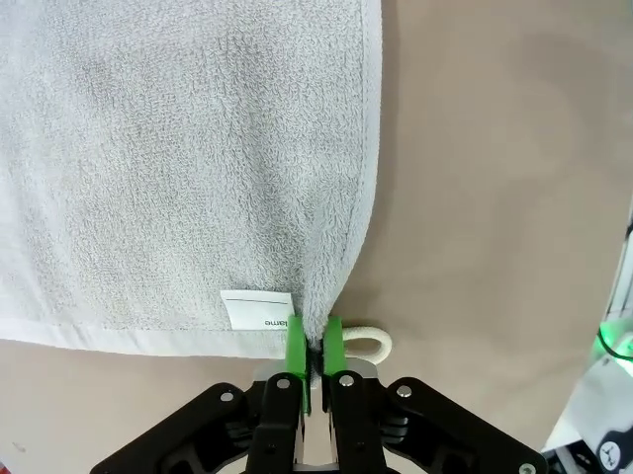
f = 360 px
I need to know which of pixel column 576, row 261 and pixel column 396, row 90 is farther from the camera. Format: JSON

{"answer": "pixel column 576, row 261"}

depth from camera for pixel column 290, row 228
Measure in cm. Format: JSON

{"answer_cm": 14.6}

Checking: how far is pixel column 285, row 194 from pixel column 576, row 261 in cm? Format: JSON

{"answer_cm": 14.9}

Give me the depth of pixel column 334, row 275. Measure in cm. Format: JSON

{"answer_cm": 14.7}

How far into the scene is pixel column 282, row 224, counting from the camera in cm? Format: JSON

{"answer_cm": 14.6}

